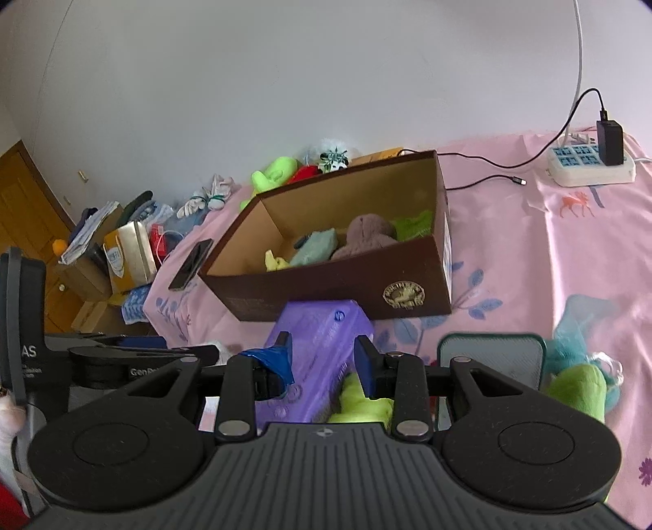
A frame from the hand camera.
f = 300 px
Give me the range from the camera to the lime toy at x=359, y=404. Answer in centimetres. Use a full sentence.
The lime toy at x=359, y=404 lies at roughly 23.6 cm from the camera.
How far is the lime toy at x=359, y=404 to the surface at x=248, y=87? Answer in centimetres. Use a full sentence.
A straight line from the lime toy at x=359, y=404 to the surface at x=248, y=87 would be 78.5 cm long.
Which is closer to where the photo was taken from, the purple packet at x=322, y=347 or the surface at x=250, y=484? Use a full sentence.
Of the purple packet at x=322, y=347 and the surface at x=250, y=484, the camera is closer to the surface at x=250, y=484.
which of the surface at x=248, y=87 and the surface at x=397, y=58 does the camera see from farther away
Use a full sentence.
As for the surface at x=248, y=87 and the surface at x=397, y=58, the farther away is the surface at x=248, y=87.
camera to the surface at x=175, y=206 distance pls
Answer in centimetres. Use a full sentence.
The range from the camera to the surface at x=175, y=206 is 117.2 cm.
